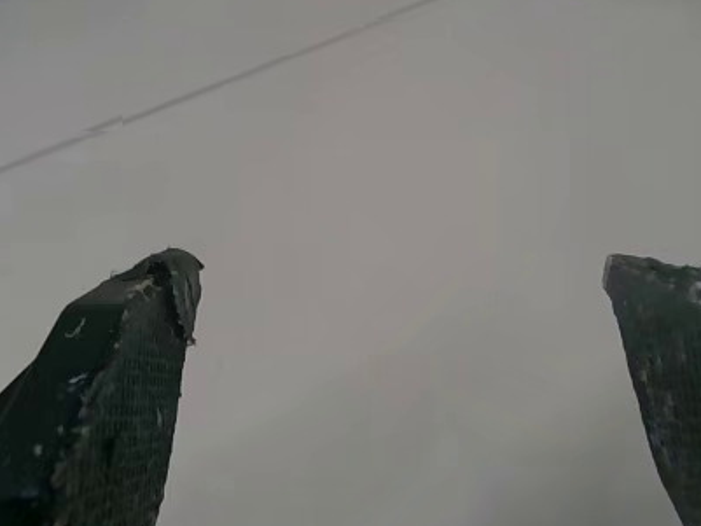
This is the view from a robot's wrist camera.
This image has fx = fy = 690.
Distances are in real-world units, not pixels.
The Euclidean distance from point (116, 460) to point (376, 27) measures 27 cm.
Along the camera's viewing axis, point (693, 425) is 8 cm out.
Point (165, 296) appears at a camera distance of 9 cm.
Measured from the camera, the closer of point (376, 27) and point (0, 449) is point (0, 449).
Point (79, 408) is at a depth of 6 cm.
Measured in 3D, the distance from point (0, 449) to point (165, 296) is 3 cm.
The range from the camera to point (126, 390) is 7 cm.
